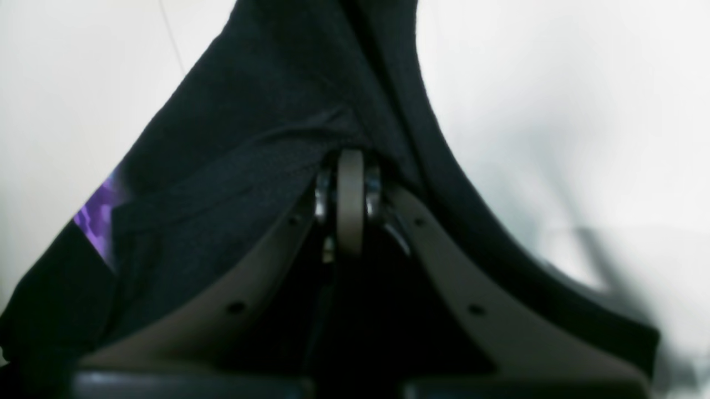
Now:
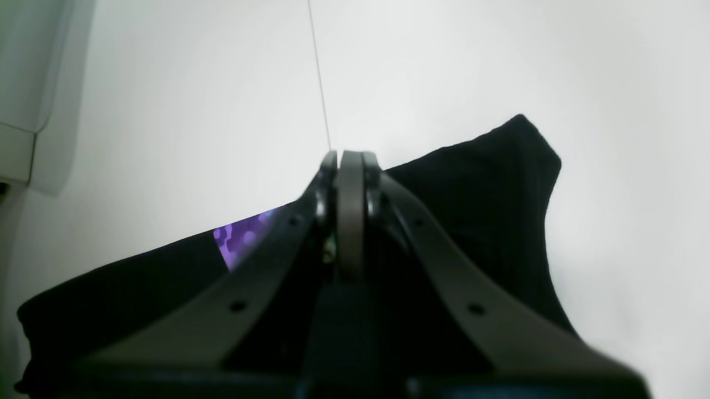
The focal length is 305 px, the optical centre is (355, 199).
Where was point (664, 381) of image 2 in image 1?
[652, 208]
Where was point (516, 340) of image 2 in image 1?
on the gripper
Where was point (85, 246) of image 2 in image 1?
out of view
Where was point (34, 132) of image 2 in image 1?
out of view
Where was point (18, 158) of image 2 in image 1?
out of view
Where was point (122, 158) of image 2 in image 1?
out of view
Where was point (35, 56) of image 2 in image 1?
out of view
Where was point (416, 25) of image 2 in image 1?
out of view
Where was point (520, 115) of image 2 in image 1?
out of view
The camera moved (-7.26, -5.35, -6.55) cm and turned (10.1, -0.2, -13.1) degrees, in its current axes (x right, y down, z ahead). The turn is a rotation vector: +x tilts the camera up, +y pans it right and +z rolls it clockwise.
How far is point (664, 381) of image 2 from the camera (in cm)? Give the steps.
Same point in image 1: (652, 208)
Lens distortion: too large to triangulate
Depth ≈ 14.5 cm
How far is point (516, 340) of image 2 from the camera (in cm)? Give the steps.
Same point in image 1: it moves with the camera, so can't triangulate
Depth ≈ 5.1 cm
